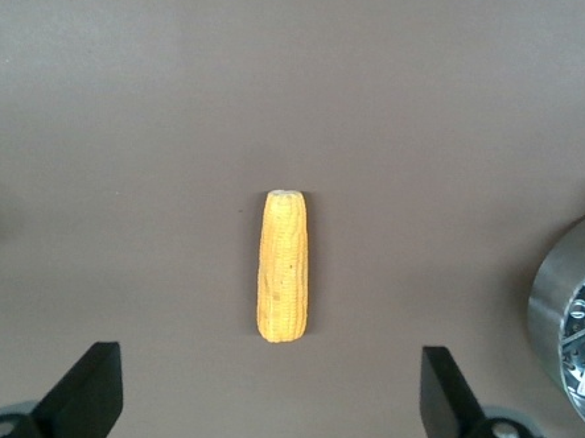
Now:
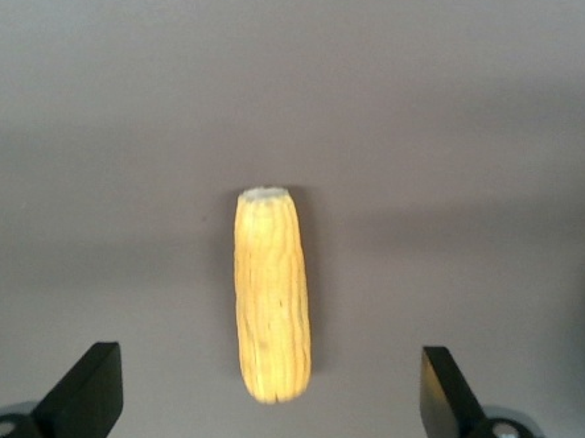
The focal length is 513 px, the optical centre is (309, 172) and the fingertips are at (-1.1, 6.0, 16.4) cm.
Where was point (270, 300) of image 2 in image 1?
[283, 263]
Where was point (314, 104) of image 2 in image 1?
[323, 138]
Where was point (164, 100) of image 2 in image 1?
[223, 129]
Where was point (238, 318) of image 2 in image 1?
[259, 278]
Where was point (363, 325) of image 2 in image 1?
[345, 296]
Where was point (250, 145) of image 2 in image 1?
[277, 162]
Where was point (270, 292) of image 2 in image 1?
[284, 256]
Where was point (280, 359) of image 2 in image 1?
[287, 307]
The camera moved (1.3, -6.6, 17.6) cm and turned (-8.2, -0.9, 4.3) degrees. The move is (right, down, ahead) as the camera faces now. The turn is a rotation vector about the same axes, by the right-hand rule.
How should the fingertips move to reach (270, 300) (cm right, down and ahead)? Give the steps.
Same point in image 1: (283, 263)
Lens distortion: small
Without the rotation = (283, 263) rotated by (8.2, 0.9, -4.3) degrees = (295, 190)
Shift in y = 190 - 300 = -110 px
Pixels from centre = 190 - 172 = 18 px
Depth = (focal length × move down - pixels from centre × move ahead) / shift = (513 × (-6.6) - 18 × 17.6) / (-110) = (-3385.8 - 316.8) / (-110) = -3702.6 / (-110) = 33.7 cm
Right of the camera = (x - centre x) × depth / focal length = (270 - 309) × 33.7 / 513 = -2.6 cm
Down from the camera = (y - centre y) × depth / focal length = (300 - 172) × 33.7 / 513 = 8.4 cm
From the fingertips = (right, down, depth) - fingertips = (-2.6, 8.4, 33.7) - (-1.1, 6.0, 16.4) = (-1.5, 2.4, 17.3) cm
Between the fingers? no
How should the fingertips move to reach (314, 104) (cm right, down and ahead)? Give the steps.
Same point in image 1: (323, 138)
Lens distortion: small
Without the rotation = (323, 138) rotated by (8.2, 0.9, -4.3) degrees = (326, 62)
Shift in y = 62 - 104 = -42 px
Pixels from centre = 62 - 172 = -110 px
Depth = (focal length × move down - pixels from centre × move ahead) / shift = (513 × (-6.6) - (-110) × 17.6) / (-42) = (-3385.8 - (-1936)) / (-42) = -1449.8 / (-42) = 34.5 cm
Right of the camera = (x - centre x) × depth / focal length = (314 - 309) × 34.5 / 513 = 0.3 cm
Down from the camera = (y - centre y) × depth / focal length = (104 - 172) × 34.5 / 513 = -4.6 cm
From the fingertips = (right, down, depth) - fingertips = (0.3, -4.6, 34.5) - (-1.1, 6.0, 16.4) = (1.4, -10.6, 18.1) cm
Between the fingers? no
